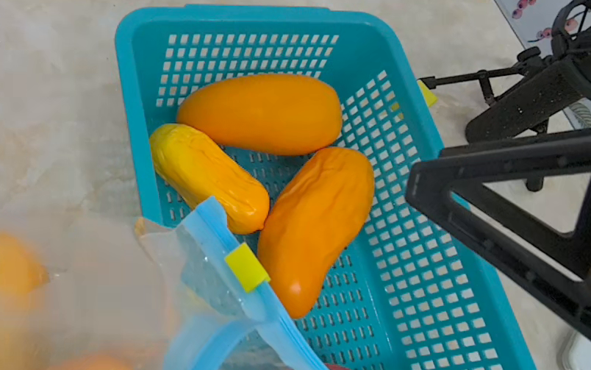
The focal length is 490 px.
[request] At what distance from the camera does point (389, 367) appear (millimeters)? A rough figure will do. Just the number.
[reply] 455
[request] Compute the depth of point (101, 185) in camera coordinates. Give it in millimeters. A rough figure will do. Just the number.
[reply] 407
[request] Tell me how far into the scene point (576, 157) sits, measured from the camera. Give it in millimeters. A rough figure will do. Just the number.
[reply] 218
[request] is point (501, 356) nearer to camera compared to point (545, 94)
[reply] Yes.
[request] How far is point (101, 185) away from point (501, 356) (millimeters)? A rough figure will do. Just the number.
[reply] 330
